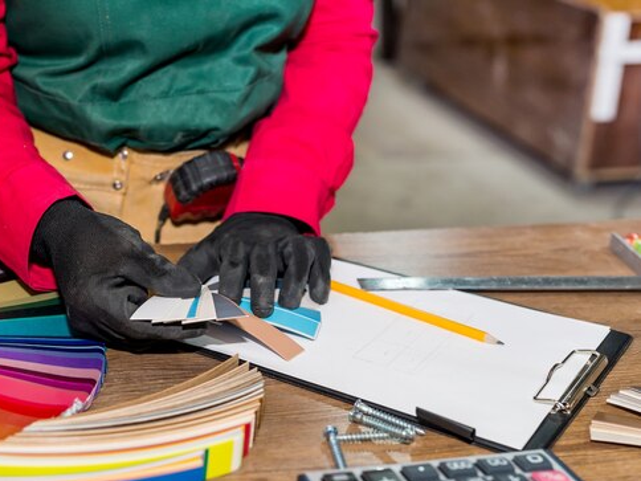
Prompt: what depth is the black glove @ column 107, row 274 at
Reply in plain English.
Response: The black glove @ column 107, row 274 lies at roughly 110.2 cm from the camera.

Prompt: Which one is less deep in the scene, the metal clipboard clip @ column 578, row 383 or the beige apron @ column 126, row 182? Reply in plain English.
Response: Between the beige apron @ column 126, row 182 and the metal clipboard clip @ column 578, row 383, the nearer to the camera turns out to be the metal clipboard clip.

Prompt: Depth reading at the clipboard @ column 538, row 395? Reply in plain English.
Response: From the viewpoint of this photo, the clipboard @ column 538, row 395 is 105.4 cm away.

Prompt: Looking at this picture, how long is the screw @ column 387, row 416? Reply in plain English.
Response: The estimate for the length of the screw @ column 387, row 416 is 5.0 cm.

